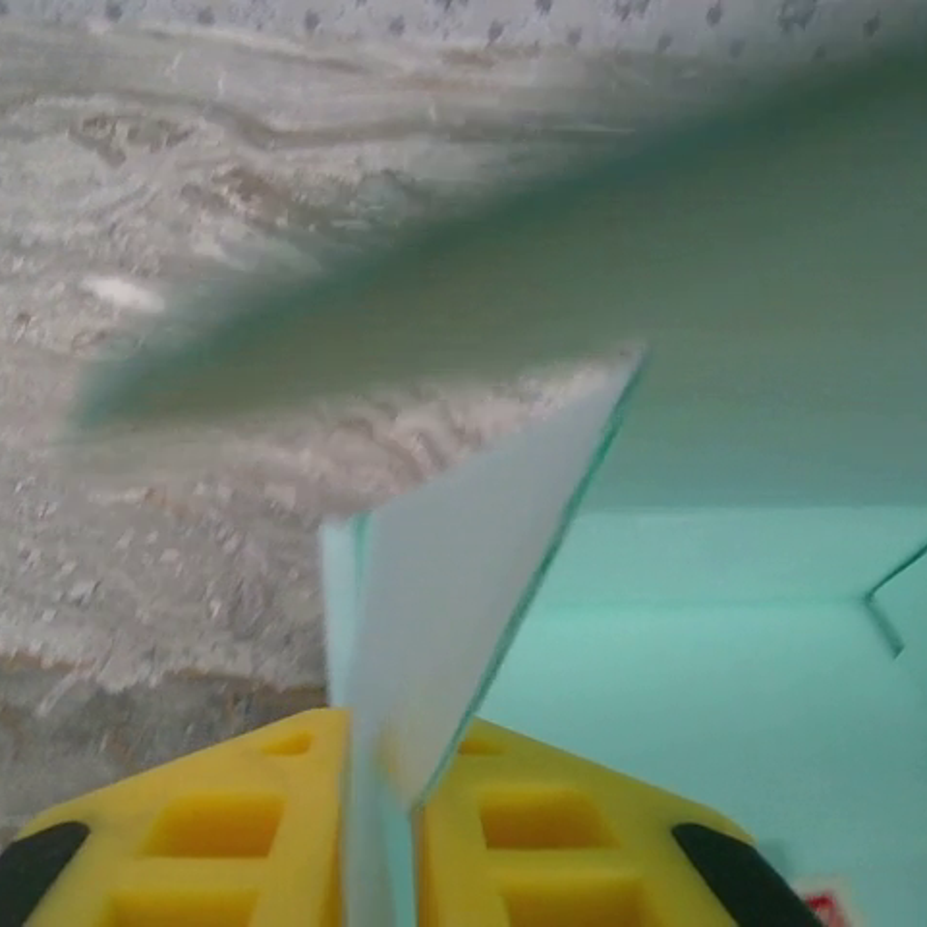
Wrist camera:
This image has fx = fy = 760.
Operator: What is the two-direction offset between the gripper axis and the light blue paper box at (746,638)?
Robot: Right: 3.7 in, down: 2.0 in.
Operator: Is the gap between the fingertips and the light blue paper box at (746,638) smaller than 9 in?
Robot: Yes.
